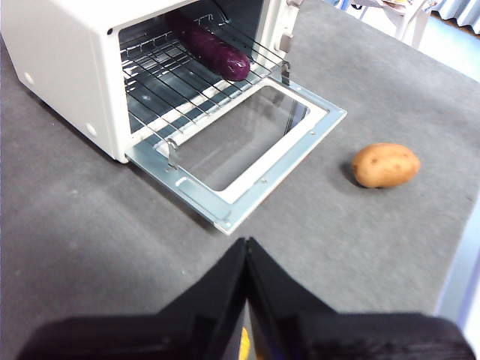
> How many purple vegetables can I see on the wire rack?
One
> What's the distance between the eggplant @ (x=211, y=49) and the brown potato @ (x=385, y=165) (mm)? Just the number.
296
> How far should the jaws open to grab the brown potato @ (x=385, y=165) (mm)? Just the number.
63
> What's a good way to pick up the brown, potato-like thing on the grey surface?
Grip it gently around its middle so it doesn't roll away.
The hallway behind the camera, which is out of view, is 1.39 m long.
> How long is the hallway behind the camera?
1.39 m
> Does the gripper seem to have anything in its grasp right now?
Nothing clearly visible
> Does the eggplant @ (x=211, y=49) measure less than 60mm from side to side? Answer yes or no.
Yes
